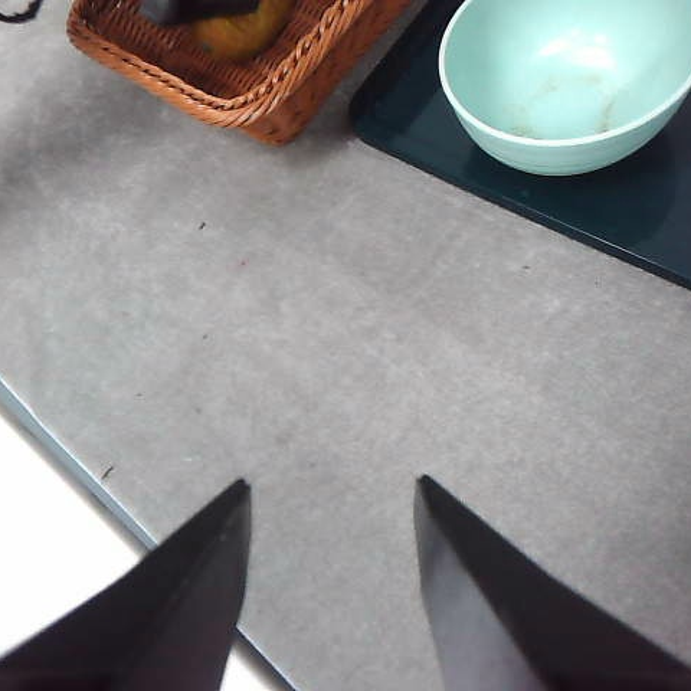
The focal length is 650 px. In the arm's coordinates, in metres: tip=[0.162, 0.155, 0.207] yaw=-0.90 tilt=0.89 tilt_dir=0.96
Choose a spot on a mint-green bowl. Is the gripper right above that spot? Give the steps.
Mint-green bowl: at (559, 85)
Where the gripper would land: (473, 598)
Error right in the picture ≈ 0.073 m
Error up in the picture ≈ 0.259 m
Picture right, in the arm's axes = (cos(yaw), sin(yaw)) = (cos(-0.90), sin(-0.90)) = (0.622, -0.783)
Picture up, in the arm's axes = (-sin(yaw), cos(yaw)) = (0.783, 0.622)
Move = error right * picture right + error up * picture up = 0.073 * (0.622, -0.783) + 0.259 * (0.783, 0.622) = (0.248, 0.104) m
Goal = tip + move = (0.162, 0.155) + (0.248, 0.104) = (0.410, 0.259) m
Distance to move = sqrt(0.248^2 + 0.104^2) = 0.269 m
Lined up (within 0.02 m)? 0.269 >= 0.02, so no
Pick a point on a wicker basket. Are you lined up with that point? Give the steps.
Wicker basket: at (268, 97)
Where the gripper would land: (473, 598)
Error right in the picture ≈ -0.074 m
Error up in the picture ≈ 0.244 m
Picture right, in the arm's axes = (cos(yaw), sin(yaw)) = (cos(-0.90), sin(-0.90)) = (0.622, -0.783)
Picture up, in the arm's axes = (-sin(yaw), cos(yaw)) = (0.783, 0.622)
Move = error right * picture right + error up * picture up = -0.074 * (0.622, -0.783) + 0.244 * (0.783, 0.622) = (0.145, 0.210) m
Goal = tip + move = (0.162, 0.155) + (0.145, 0.210) = (0.307, 0.365) m
Distance to move = sqrt(0.145^2 + 0.210^2) = 0.255 m
Lined up (within 0.02 m)? 0.255 >= 0.02, so no
